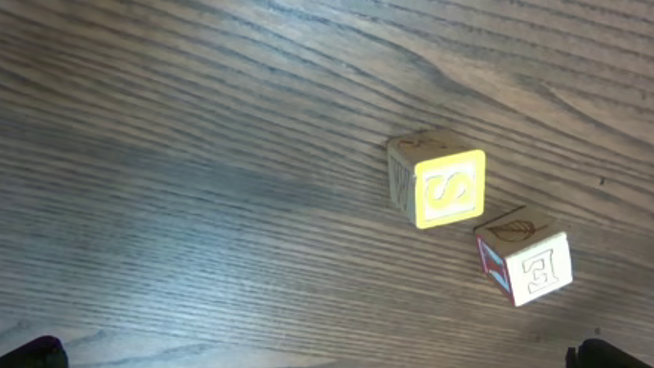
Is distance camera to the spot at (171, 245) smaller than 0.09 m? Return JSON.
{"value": false}

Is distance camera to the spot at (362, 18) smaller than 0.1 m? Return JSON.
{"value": false}

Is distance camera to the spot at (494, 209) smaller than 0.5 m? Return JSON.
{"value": true}

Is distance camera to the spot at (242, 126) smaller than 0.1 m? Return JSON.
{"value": false}

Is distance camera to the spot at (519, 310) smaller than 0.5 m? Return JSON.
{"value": true}

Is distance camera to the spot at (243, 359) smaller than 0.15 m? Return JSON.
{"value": false}

